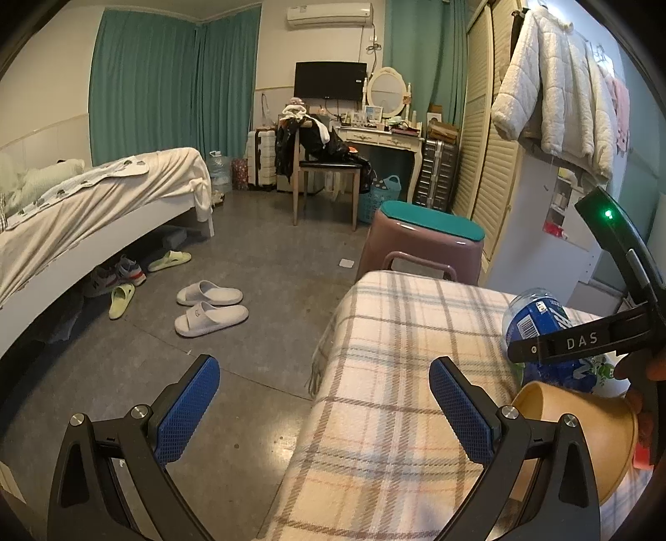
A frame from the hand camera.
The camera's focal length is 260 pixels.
What depth does the camera see the spot at column 362, row 202 at (feet)? Use a full sentence.
=> The distance from the camera to the spot at column 362, row 202 comes out to 5.6 feet.
From this vantage point, how far off is the spot at column 122, row 264 (feet)? Use a full sentence.
=> From the viewpoint of this photo, the spot at column 122, row 264 is 3.3 feet away.
How much is the distance from the spot at column 122, row 264 to the spot at column 406, row 164 (feet)? Use a full sentence.
=> The distance of the spot at column 122, row 264 from the spot at column 406, row 164 is about 7.5 feet.
